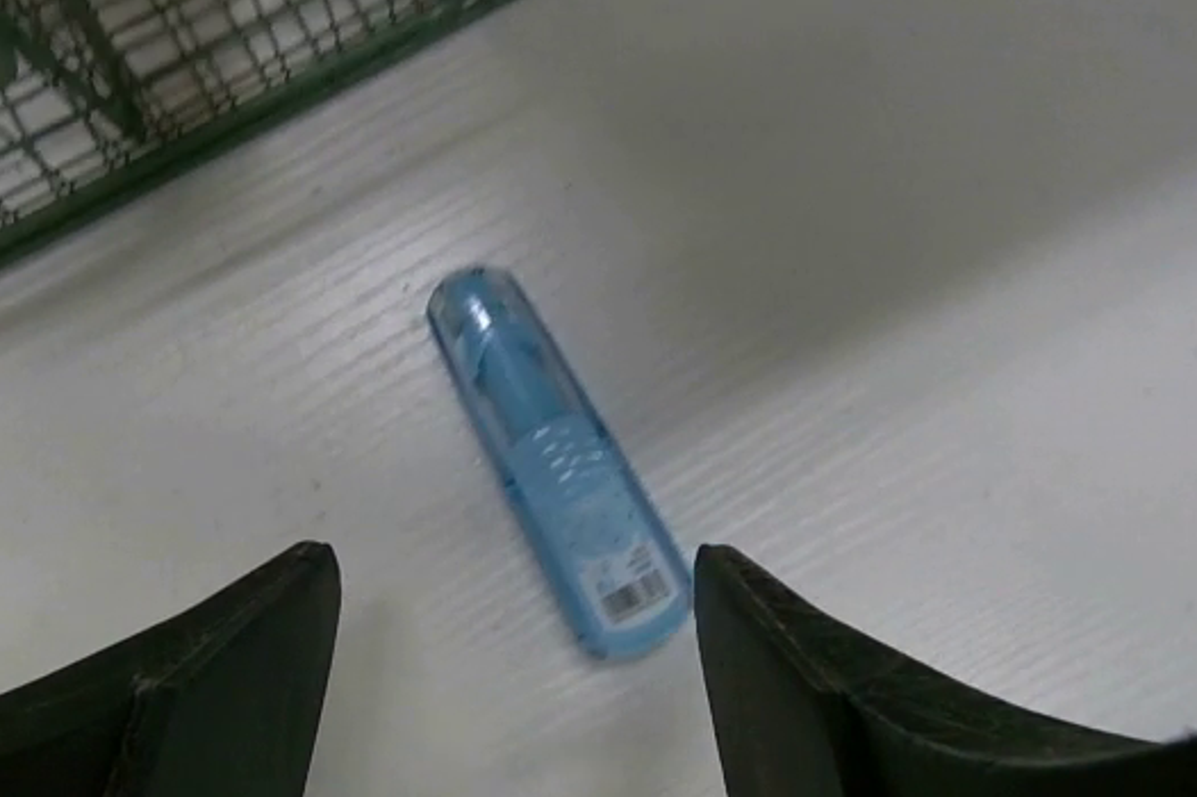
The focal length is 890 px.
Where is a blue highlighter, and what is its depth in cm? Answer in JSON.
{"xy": [611, 559], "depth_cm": 17.5}
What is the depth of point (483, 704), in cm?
18.6
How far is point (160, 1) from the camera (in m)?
0.192
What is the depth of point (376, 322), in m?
0.191
